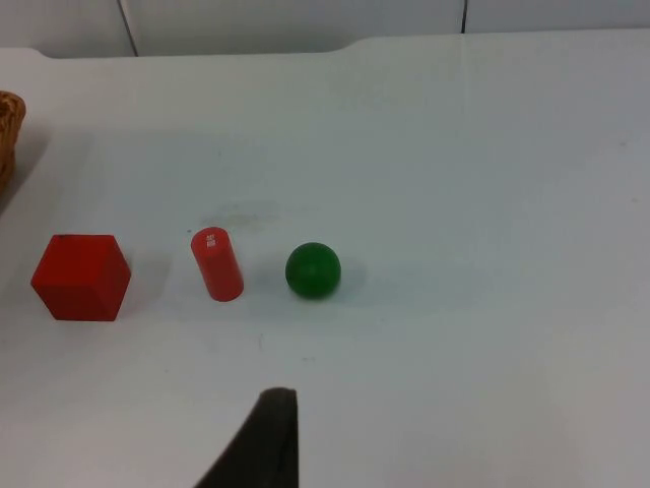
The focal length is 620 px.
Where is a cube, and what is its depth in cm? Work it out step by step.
Location: (81, 277)
Endpoints: (33, 277), (130, 277)
Apparent size = 130 - 33 = 97 px
Physical size: about 7.4 cm
Distance from the camera = focal length * physical size / apparent size = 620 * 7.4 / 97 = 47.3 cm
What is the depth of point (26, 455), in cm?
41.8
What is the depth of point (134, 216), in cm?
56.1
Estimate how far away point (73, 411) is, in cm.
43.7
